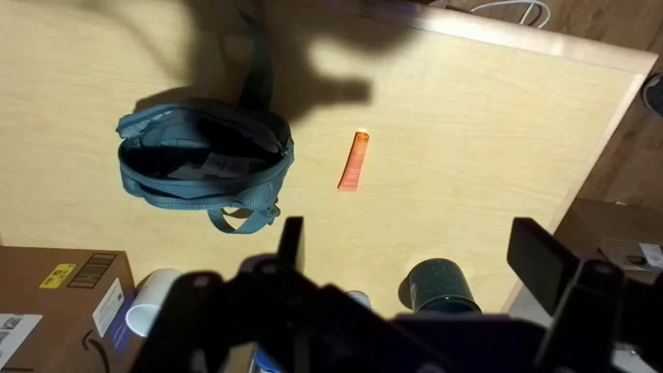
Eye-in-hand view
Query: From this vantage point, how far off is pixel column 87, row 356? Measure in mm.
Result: Estimated at 545mm.
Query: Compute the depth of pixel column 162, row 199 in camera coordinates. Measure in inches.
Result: Close to 16.3in.
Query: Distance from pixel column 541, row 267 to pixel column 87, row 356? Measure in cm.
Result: They're about 62.9cm apart.
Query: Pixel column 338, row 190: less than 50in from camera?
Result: yes
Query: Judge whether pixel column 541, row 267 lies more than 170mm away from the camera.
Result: no
